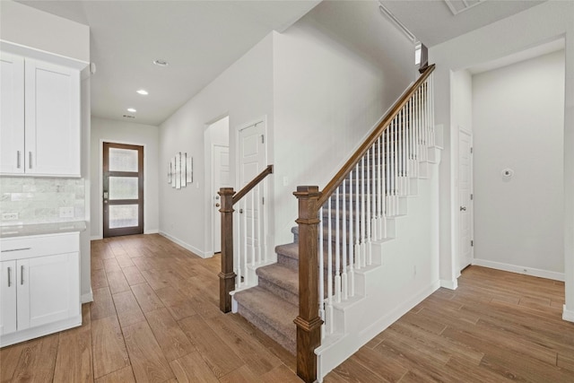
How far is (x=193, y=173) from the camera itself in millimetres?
5059

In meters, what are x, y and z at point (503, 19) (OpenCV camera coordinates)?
(2.31, -1.84, 2.78)

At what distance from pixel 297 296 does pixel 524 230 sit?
3.54m

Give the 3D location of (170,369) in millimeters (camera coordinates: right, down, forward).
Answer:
(-802, 1233, 1798)

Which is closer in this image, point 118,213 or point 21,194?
point 21,194

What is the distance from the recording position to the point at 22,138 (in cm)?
239

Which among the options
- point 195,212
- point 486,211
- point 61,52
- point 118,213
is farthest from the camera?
point 118,213

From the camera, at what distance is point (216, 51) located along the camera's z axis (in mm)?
3412

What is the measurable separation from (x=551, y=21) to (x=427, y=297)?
3.01 metres

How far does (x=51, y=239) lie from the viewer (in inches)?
88.2

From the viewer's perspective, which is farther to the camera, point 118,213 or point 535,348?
point 118,213

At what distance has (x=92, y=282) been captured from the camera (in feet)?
11.1

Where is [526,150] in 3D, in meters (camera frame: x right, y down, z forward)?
(3.38, -0.58, 3.68)

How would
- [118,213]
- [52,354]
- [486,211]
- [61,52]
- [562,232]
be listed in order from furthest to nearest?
[118,213] → [486,211] → [562,232] → [61,52] → [52,354]

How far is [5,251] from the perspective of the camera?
206cm

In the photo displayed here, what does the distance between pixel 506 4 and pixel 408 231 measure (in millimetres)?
2445

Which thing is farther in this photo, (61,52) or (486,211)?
(486,211)

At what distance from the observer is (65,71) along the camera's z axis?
2.59m

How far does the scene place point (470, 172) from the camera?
13.4 feet

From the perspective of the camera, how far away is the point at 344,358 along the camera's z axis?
1.89 metres

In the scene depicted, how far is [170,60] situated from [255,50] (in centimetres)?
127

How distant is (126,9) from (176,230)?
4327mm

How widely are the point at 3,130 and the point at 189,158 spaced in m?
2.94
